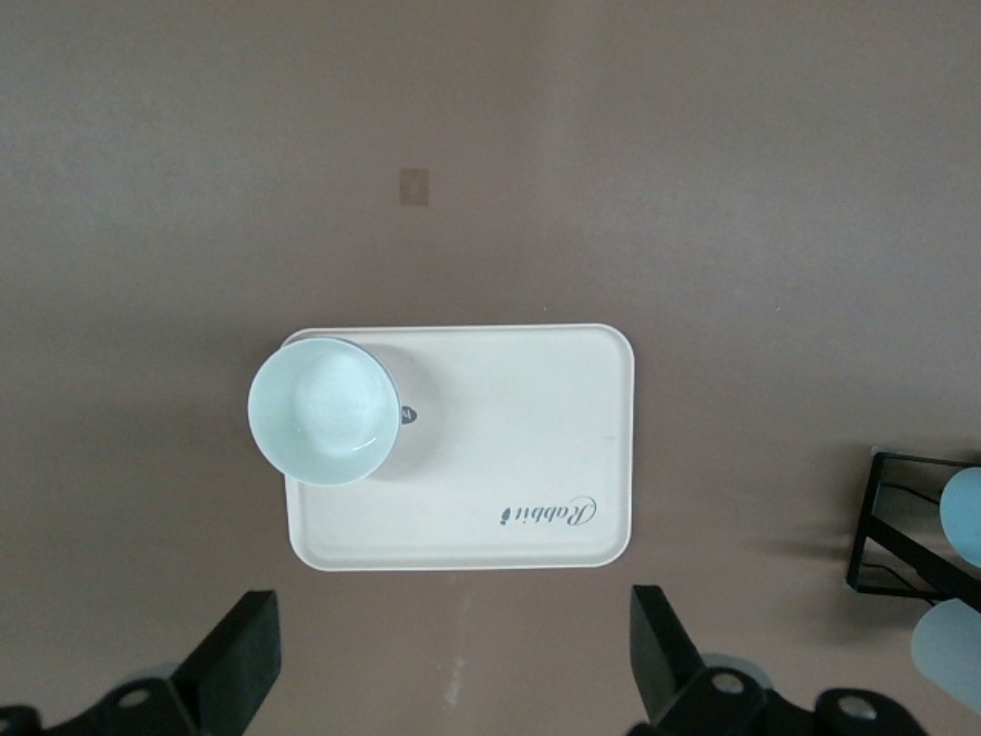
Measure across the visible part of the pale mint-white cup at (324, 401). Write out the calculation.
True span ≈ 11.9 cm
Edge pixels: (324, 338), (324, 485)
Apparent span = 485 − 338 = 147 px
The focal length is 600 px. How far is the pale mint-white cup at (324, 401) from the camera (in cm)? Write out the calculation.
Depth = focal length × true span ÷ apparent span = 600 × 11.9 ÷ 147 = 48.6 cm
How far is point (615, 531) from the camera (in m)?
0.536
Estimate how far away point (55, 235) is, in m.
0.499
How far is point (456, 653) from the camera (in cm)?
55.8
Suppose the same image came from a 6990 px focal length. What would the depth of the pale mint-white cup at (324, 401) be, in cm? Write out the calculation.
Depth = focal length × true span ÷ apparent span = 6990 × 11.9 ÷ 147 = 565.9 cm
